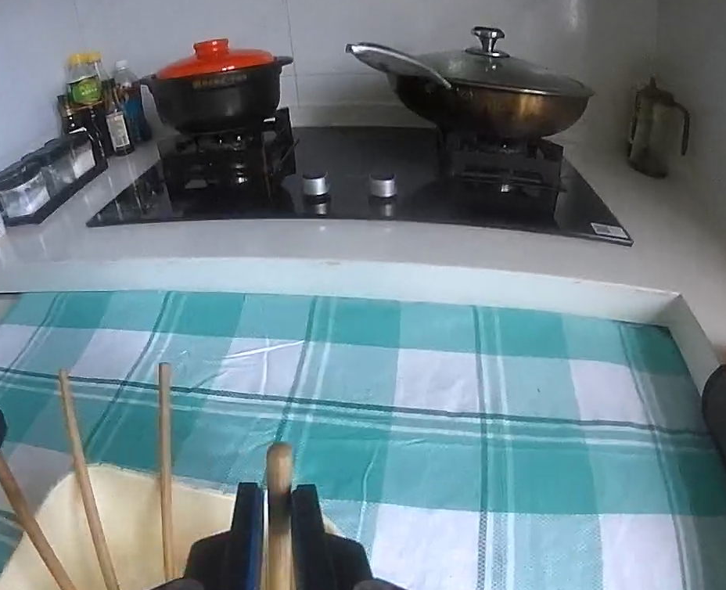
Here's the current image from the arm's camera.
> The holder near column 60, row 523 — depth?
18.7 cm
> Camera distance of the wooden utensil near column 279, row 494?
11.5 cm
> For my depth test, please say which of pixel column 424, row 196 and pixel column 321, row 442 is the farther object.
pixel column 424, row 196
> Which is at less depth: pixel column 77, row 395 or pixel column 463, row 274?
pixel column 77, row 395
